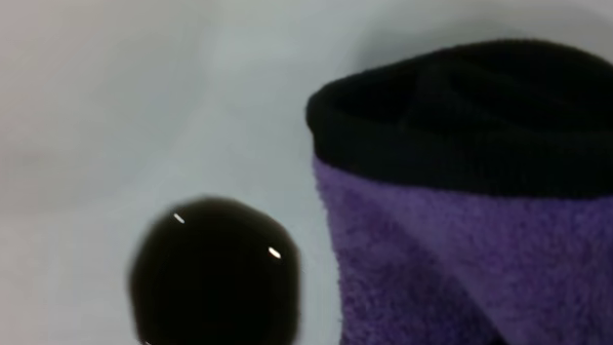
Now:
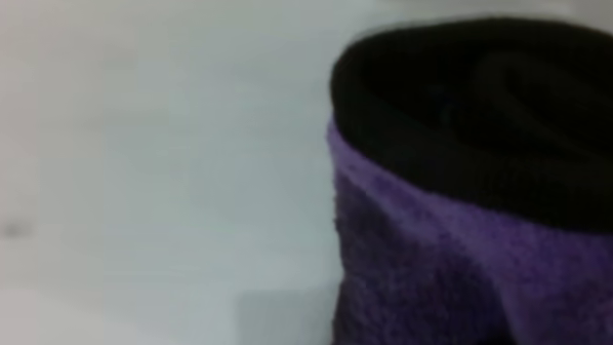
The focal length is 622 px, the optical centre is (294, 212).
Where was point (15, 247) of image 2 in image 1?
out of view
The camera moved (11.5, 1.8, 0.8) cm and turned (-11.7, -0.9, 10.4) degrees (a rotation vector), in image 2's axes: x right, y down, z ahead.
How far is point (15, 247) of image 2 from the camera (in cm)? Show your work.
Same point in image 1: out of view, so can't triangulate
Depth ~ 13.5 cm
